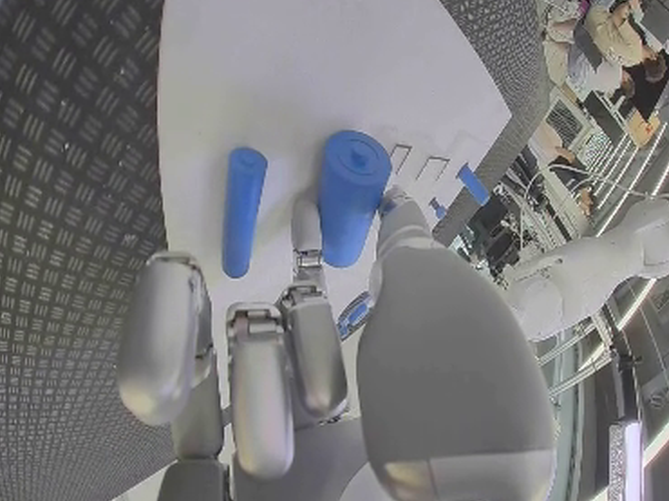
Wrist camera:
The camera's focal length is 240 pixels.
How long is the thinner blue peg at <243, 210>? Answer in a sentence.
The longest visible dimension of the thinner blue peg at <243, 210> is 1.9 inches.
